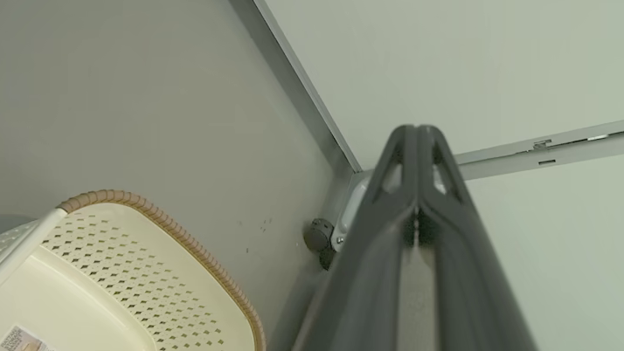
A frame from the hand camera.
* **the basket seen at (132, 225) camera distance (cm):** 45.6
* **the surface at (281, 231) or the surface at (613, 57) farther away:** surface at (281, 231)
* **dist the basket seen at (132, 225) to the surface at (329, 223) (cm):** 50.0
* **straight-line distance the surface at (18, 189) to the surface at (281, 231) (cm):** 42.8
